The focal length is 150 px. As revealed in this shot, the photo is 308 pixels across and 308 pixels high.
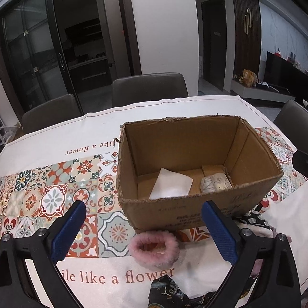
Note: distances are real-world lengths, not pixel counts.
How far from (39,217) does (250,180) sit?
504mm

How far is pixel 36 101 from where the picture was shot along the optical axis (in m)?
1.245

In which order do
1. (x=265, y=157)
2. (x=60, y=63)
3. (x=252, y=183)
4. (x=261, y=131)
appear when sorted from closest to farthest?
(x=252, y=183) < (x=265, y=157) < (x=261, y=131) < (x=60, y=63)

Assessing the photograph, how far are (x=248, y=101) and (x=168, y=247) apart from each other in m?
2.796

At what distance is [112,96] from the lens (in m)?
0.650

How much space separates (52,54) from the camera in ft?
3.121

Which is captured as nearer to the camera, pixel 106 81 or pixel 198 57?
pixel 198 57

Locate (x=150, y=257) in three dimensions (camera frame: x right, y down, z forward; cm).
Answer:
(-0.3, 15.9, 18.2)

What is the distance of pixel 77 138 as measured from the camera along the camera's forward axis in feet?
1.619

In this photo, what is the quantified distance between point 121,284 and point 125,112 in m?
0.584

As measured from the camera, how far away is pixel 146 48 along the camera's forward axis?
1.090 metres

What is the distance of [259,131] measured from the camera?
0.463m

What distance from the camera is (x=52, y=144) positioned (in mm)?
487

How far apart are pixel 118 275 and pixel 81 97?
343.0 cm

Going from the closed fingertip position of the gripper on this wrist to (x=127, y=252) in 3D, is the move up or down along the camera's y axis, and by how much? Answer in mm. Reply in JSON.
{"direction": "down", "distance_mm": 144}

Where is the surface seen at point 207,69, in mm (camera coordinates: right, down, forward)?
(1367, -2124, 3062)

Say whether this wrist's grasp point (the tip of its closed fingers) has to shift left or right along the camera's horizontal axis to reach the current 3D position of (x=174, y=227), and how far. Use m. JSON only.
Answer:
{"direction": "right", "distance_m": 0.046}

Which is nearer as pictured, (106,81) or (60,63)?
(60,63)

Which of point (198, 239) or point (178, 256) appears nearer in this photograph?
point (178, 256)

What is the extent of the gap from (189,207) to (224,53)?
3223mm

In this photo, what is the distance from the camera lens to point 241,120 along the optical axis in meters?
0.247

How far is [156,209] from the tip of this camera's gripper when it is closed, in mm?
38

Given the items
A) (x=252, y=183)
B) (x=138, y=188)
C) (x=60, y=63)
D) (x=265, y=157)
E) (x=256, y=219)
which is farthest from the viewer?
(x=60, y=63)

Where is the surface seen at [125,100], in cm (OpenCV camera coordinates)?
(-13.6, -26.0, 65.9)

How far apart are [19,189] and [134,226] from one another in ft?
1.478

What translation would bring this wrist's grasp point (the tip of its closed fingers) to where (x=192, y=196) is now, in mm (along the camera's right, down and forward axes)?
(50, 2, 16)

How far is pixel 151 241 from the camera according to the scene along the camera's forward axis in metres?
0.205
